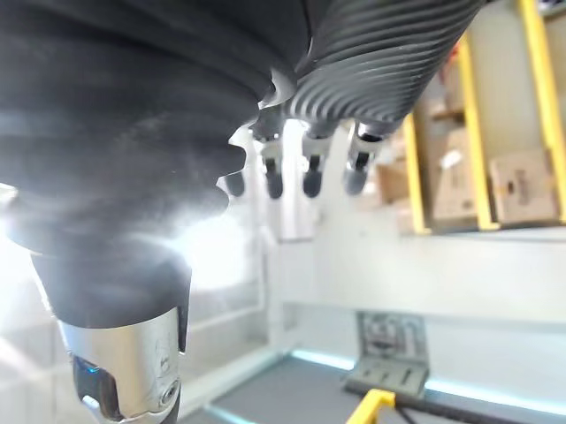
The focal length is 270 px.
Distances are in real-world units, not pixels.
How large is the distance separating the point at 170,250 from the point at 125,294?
1.5cm

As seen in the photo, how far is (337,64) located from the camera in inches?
2.84

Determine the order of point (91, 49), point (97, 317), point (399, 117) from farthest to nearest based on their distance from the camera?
point (399, 117)
point (97, 317)
point (91, 49)

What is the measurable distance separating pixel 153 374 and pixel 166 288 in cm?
2.4

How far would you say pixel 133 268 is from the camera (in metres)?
0.065

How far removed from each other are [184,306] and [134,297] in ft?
0.058

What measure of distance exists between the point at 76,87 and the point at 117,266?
38mm

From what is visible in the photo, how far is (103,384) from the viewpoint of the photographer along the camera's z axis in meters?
0.069

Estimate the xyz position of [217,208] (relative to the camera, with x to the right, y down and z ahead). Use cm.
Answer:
(-1.8, -0.4, 7.9)

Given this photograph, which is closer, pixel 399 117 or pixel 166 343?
pixel 166 343

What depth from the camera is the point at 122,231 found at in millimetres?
59

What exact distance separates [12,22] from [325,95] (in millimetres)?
79

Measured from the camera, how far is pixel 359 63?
71mm

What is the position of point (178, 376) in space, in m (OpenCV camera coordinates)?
(-0.032, 0.050, 0.088)

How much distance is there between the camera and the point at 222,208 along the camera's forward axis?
0.276ft

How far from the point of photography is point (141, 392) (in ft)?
0.234

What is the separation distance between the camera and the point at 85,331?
66mm

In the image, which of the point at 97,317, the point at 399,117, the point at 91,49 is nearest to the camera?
the point at 91,49

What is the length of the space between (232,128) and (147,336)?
5.8 cm

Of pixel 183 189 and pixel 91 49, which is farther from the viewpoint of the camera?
pixel 183 189

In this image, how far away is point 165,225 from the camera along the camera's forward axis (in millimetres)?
64

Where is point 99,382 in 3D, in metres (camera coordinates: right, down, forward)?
(-0.045, 0.041, 0.068)

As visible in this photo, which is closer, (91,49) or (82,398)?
(91,49)
